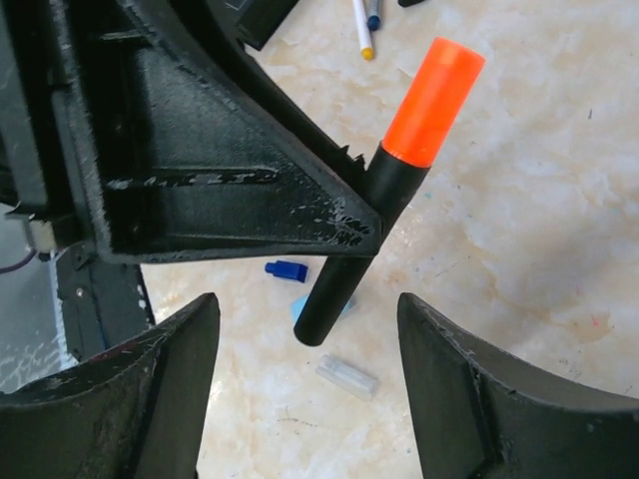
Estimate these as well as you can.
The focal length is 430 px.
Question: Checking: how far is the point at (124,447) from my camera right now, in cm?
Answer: 7.4

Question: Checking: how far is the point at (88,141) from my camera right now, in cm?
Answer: 11.4

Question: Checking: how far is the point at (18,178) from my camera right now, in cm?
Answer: 12.0

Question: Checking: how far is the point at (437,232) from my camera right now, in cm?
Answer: 28.1

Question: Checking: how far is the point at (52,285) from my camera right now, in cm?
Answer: 50.1

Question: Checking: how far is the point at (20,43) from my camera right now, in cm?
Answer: 11.0

